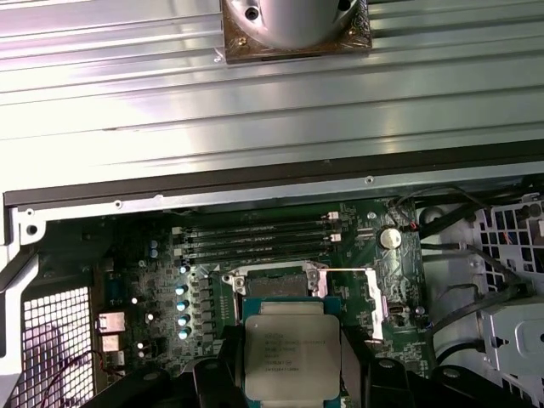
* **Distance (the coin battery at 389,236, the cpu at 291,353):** 20.4 cm
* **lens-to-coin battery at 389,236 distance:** 32.2 cm
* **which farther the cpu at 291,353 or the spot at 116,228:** the spot at 116,228
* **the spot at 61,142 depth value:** 35.8 cm
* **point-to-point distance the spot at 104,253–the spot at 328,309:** 20.6 cm
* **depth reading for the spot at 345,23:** 34.5 cm
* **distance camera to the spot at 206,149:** 35.2 cm
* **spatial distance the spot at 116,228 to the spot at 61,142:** 11.9 cm
